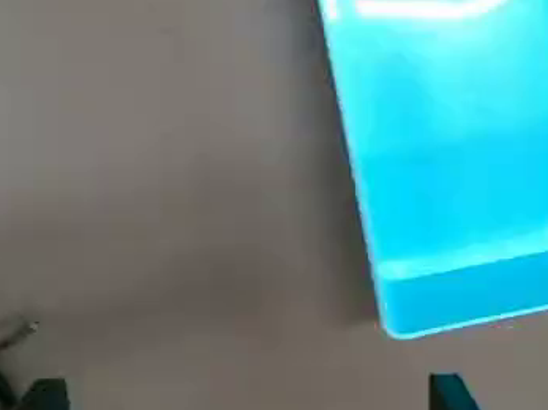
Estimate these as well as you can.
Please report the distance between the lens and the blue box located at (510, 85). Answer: 0.528 m
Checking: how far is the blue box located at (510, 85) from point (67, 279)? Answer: 0.442 m
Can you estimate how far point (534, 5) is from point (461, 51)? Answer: 0.073 m
